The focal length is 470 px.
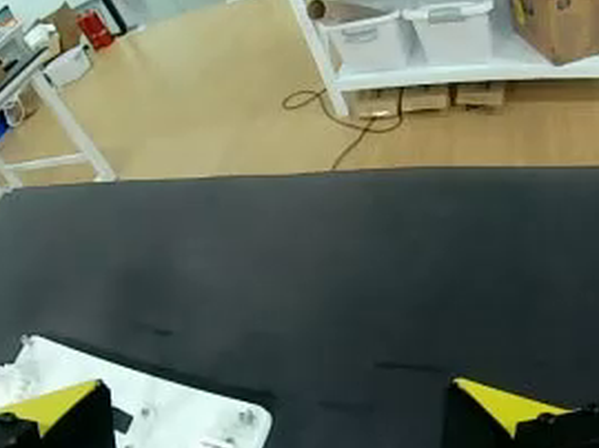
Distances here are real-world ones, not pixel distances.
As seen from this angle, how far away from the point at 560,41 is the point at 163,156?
5.327 ft

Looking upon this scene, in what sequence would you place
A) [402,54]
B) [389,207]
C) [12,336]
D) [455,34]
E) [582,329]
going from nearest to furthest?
[582,329] → [389,207] → [12,336] → [455,34] → [402,54]

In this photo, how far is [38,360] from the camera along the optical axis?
400 millimetres

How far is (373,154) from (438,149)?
0.213 metres

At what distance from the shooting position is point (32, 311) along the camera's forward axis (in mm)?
467

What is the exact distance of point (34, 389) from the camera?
0.371 metres

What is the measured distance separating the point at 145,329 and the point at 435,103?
4.576 feet

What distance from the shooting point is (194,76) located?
2.446 meters

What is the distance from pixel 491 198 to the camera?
0.341 metres

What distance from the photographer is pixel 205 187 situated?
0.498 m

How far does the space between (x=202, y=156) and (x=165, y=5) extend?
212.6 centimetres

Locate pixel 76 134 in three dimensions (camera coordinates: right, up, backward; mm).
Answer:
(-923, 374, -1772)

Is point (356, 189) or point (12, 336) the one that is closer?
point (356, 189)

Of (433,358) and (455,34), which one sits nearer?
(433,358)

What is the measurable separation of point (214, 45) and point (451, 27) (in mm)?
1695

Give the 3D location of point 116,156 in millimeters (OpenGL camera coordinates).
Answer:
(-891, 331, -2157)

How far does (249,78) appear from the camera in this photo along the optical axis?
85.73 inches

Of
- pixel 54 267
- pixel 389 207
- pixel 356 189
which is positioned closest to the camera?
pixel 389 207

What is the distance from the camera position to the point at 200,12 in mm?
3230

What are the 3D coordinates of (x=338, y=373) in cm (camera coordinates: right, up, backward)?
(2.5, -9.7, -29.4)

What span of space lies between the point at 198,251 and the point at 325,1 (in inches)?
51.20

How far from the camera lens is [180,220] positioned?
47.3 cm
